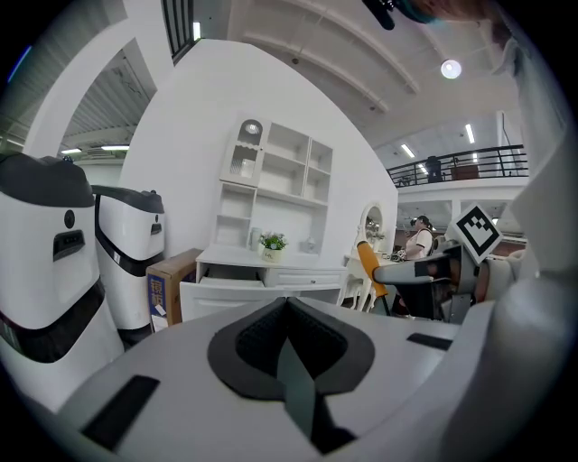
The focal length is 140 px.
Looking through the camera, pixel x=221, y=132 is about 42 in away.
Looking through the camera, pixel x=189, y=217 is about 42 in away.
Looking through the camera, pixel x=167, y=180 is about 38 in away.
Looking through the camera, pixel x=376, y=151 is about 152 in away.
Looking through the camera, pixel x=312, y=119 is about 56 in away.
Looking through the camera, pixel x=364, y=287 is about 54 in away.
